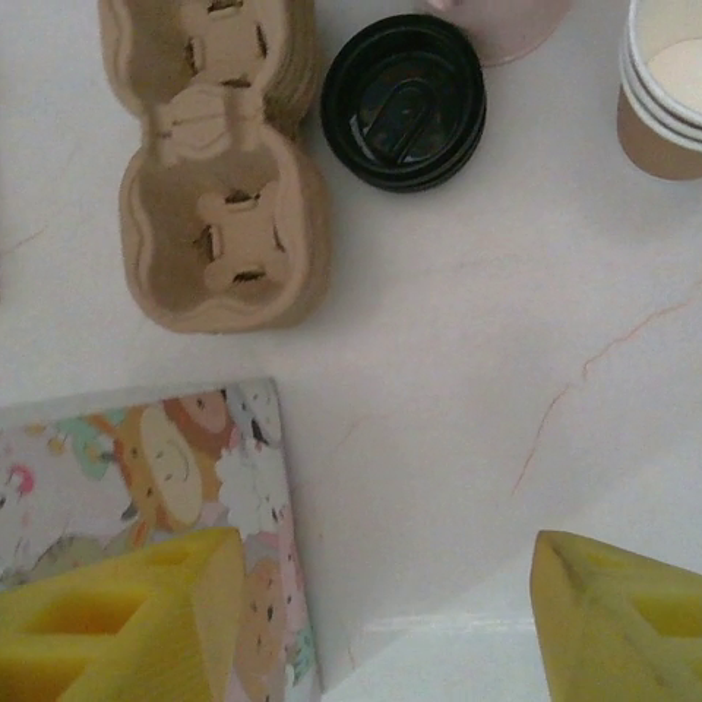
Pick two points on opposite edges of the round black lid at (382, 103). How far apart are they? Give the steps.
Actual size ≈ 9.0 cm
Endpoints: (322, 103), (484, 103)
Size in pixels = 484 − 322 = 162 px
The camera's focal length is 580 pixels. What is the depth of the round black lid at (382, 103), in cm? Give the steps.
Depth = focal length × actual size ÷ size in pixels = 580 × 9.0 ÷ 162 = 32.2 cm
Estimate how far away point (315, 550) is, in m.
0.365
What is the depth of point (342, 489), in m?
0.360
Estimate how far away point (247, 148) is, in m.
0.294
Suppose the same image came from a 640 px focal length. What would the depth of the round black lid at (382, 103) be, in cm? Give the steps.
Depth = focal length × actual size ÷ size in pixels = 640 × 9.0 ÷ 162 = 35.6 cm
